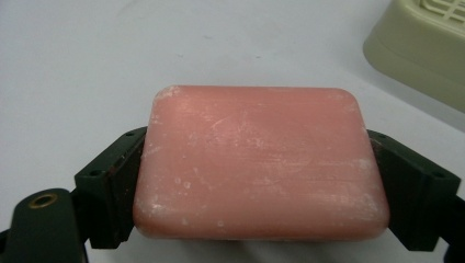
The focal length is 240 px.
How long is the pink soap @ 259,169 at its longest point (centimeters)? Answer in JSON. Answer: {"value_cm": 7.2}
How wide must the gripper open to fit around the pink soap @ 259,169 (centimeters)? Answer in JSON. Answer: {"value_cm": 4.9}
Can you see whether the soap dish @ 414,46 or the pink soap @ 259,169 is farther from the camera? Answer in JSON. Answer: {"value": "soap dish"}
